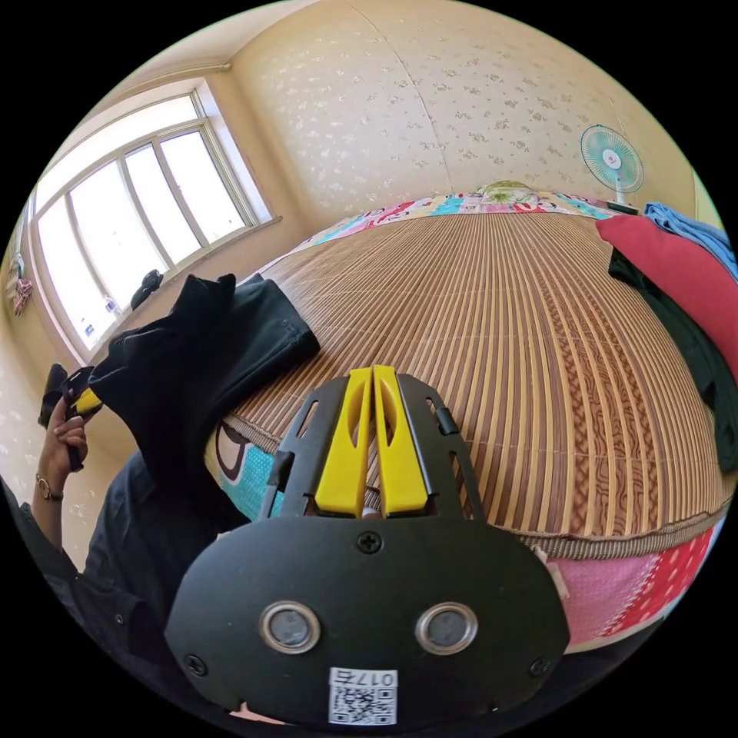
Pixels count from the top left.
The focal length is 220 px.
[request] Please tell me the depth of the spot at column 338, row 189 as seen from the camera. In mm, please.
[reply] approx. 1557 mm
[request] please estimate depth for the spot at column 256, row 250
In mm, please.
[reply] approx. 1719 mm
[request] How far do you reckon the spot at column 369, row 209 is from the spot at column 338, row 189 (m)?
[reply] approx. 0.366 m
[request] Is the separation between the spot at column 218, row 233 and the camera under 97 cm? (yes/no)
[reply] no
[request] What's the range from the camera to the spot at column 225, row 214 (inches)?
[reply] approx. 61.0 in
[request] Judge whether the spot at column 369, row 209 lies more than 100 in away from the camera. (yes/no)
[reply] no
